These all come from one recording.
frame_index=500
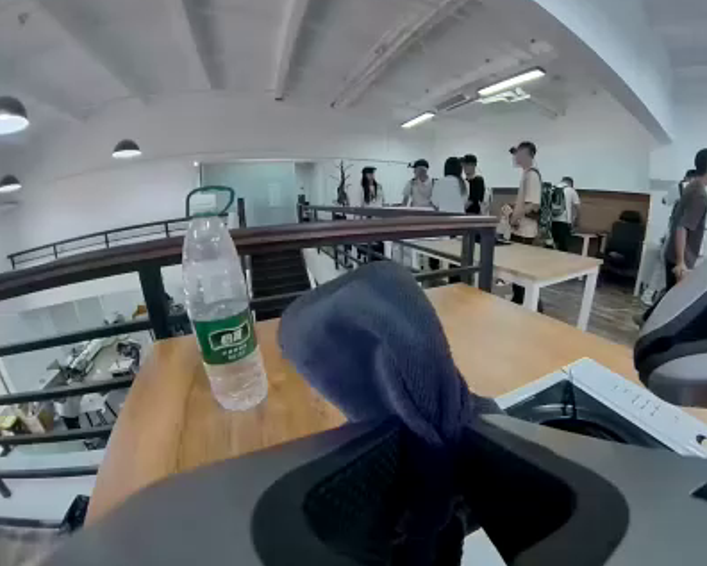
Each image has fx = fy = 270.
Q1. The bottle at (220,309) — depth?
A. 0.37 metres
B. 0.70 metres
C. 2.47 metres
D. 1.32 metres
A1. A.

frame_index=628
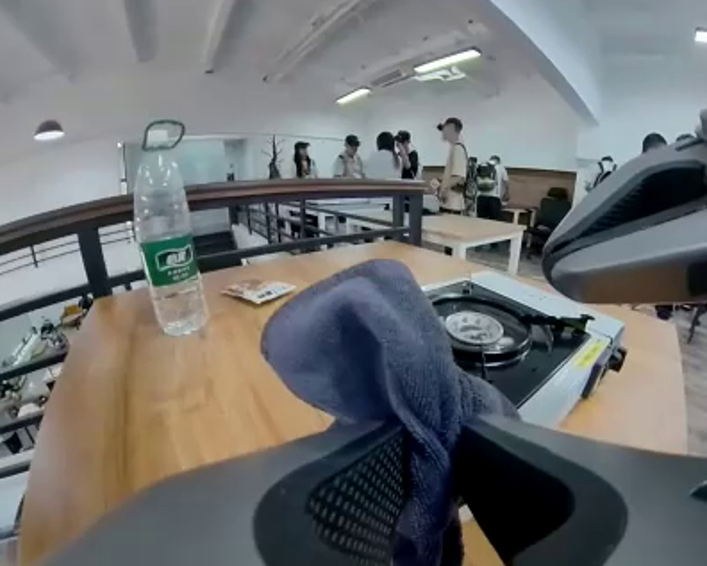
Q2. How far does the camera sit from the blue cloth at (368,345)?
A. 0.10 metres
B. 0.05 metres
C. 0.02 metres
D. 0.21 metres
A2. A.

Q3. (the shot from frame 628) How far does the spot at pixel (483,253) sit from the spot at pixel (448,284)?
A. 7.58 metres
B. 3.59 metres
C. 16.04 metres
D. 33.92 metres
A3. B.

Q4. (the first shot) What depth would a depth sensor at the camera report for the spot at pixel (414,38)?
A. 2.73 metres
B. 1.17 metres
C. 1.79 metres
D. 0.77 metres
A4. A.

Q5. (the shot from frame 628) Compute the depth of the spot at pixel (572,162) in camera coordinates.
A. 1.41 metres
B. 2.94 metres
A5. B.

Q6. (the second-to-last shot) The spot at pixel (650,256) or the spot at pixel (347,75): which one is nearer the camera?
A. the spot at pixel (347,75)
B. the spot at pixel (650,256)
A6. B.

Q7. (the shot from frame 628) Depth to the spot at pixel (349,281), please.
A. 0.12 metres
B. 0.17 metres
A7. A.

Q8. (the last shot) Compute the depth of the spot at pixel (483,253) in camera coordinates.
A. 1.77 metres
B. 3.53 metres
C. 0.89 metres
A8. B.

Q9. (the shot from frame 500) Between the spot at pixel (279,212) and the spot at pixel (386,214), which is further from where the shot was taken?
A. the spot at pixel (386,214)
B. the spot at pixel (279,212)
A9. B.

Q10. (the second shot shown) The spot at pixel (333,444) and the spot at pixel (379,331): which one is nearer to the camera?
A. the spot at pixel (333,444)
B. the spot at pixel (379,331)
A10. A.

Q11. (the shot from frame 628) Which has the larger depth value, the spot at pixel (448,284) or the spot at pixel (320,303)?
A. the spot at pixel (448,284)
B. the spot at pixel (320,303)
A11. A.

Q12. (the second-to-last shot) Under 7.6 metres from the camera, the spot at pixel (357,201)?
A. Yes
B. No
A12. A.

